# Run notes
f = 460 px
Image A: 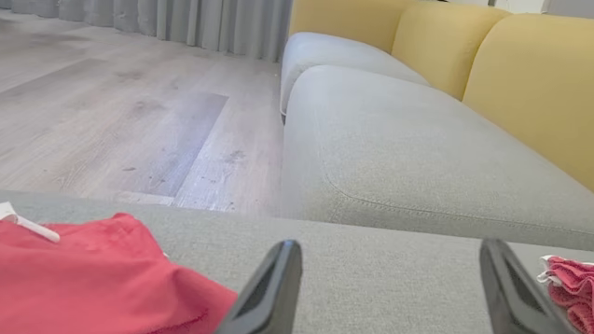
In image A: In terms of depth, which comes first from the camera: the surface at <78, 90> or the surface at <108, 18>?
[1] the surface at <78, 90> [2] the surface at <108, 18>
1
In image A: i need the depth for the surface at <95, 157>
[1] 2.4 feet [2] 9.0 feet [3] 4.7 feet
3
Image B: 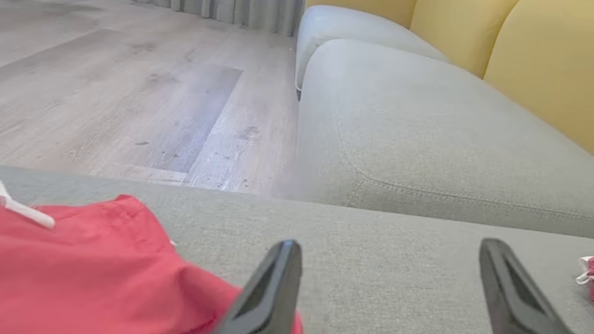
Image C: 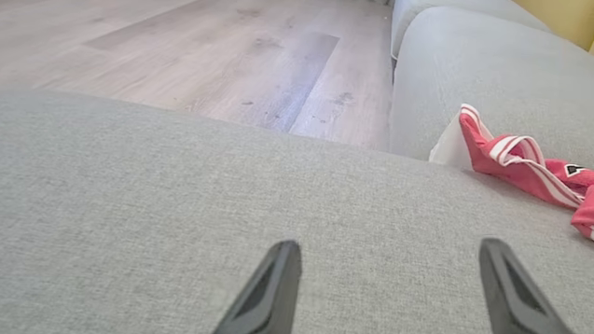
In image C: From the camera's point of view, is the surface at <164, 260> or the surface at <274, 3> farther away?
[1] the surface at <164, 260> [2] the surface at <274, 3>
2
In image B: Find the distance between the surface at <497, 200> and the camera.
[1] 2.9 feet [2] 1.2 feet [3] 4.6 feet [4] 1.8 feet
4
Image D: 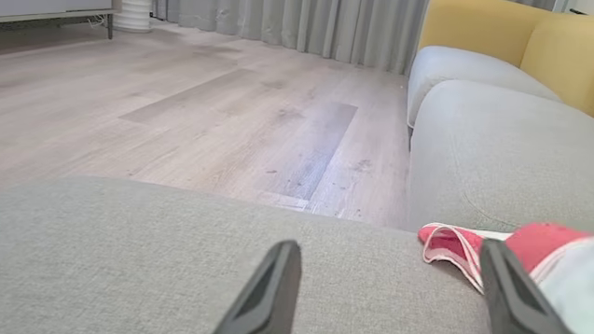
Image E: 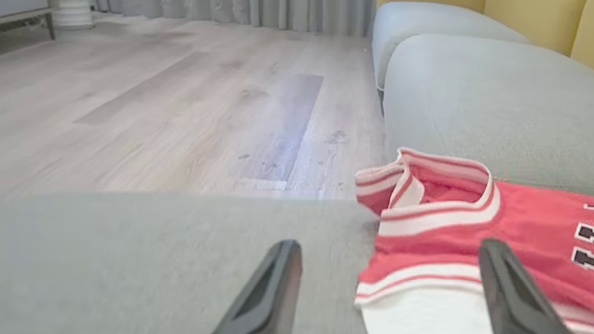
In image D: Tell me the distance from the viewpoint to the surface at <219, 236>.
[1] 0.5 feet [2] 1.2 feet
2
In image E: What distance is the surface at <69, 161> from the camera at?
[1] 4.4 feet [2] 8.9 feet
1
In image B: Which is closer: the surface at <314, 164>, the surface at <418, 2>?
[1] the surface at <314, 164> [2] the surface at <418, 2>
1
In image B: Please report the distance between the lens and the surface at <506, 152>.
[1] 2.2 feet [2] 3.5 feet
1
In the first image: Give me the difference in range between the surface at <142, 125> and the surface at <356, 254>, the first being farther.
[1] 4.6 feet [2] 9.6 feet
1
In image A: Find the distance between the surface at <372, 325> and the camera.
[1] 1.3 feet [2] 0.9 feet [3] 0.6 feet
2
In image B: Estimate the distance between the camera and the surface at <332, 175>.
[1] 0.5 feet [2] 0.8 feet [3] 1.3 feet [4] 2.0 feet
4
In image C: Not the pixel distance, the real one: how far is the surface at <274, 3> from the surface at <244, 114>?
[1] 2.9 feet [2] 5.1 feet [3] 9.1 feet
2
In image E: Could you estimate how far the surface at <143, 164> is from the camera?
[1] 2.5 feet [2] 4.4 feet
2
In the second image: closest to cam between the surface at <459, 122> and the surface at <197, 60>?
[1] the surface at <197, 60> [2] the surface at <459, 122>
2
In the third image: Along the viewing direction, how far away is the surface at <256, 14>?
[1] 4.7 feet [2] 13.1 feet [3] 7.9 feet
3
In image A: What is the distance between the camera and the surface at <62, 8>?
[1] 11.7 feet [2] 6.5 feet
1
